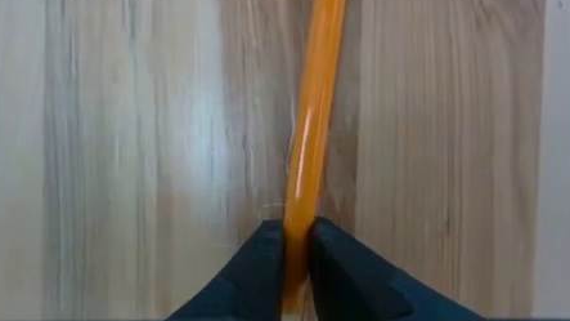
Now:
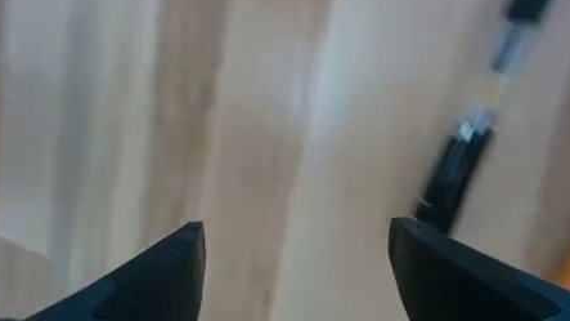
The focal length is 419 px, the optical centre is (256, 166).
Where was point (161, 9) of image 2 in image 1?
[200, 35]
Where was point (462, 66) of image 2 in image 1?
out of view
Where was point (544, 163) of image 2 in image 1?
out of view
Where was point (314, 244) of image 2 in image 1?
out of view
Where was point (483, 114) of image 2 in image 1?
out of view
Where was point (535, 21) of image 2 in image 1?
out of view
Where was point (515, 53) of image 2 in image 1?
out of view
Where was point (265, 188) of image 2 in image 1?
out of view
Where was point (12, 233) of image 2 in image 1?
out of view
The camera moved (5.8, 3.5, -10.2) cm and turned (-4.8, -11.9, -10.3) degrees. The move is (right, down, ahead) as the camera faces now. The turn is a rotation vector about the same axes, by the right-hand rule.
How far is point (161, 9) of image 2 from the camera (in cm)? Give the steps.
Match in image 1: (200, 35)
Lens distortion: small
Without the rotation = (200, 35) rotated by (4.8, 11.9, 10.3) degrees = (315, -5)
Shift in x = 315 - 161 = 154 px
Pixels from centre = 315 - 256 = 59 px
Depth = (focal length × move right - pixels from centre × move ahead) / shift = (419 × 5.8 - 59 × (-10.2)) / 154 = (2430.2 - (-601.8)) / 154 = 3032 / 154 = 19.7 cm
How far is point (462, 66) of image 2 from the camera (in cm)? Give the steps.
Match in image 1: out of view, so can't triangulate
Depth ≈ 15.7 cm
